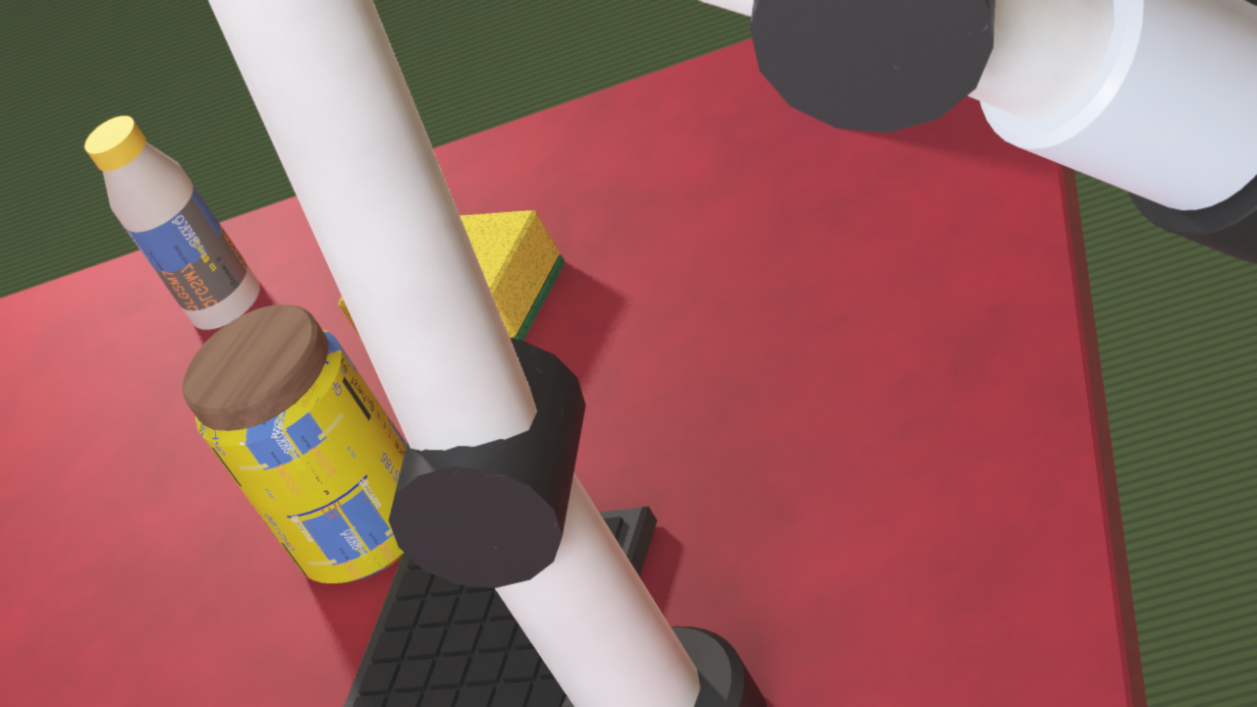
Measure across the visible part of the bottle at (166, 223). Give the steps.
True size ~ 4.3 cm
Endpoints: (137, 244), (202, 198)
Size in pixels = sqrt((202 - 137)**2 + (244 - 198)**2) = 80 px
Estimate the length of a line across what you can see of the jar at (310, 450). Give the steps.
True size ~ 13.9 cm
Endpoints: (226, 324), (388, 565)
Size in pixels = sqrt((388 - 226)**2 + (565 - 324)**2) = 290 px
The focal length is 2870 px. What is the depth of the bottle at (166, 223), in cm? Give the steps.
Distance = focal length * true size / size in pixels = 2870 * 4.3 / 80 = 154.3 cm
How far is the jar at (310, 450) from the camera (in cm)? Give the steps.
Distance = focal length * true size / size in pixels = 2870 * 13.9 / 290 = 137.6 cm
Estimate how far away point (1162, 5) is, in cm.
83.1
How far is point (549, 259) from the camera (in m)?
1.498
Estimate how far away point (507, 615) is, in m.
1.301
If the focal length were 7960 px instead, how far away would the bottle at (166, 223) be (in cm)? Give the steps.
Distance = focal length * true size / size in pixels = 7960 * 4.3 / 80 = 427.9 cm
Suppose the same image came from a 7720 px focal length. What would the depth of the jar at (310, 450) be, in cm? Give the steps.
Distance = focal length * true size / size in pixels = 7720 * 13.9 / 290 = 370.0 cm
